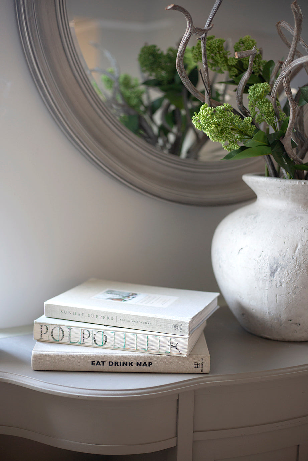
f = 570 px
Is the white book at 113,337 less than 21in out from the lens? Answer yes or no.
No.
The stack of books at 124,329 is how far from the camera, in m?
About 0.900m.
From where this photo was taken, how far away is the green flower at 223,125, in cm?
About 89.3cm.
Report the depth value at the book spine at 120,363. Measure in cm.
About 88.7cm.
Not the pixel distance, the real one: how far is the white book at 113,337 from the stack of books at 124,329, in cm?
About 2.1cm.
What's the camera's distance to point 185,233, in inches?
About 47.5in.
